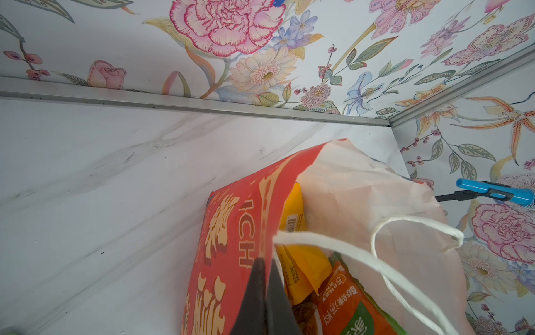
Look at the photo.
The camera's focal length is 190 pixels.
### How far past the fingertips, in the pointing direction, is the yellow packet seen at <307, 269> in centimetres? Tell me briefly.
7.9 cm more.

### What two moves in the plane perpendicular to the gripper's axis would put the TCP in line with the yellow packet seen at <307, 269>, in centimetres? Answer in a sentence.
Move 5.1 cm right and 10.9 cm down.

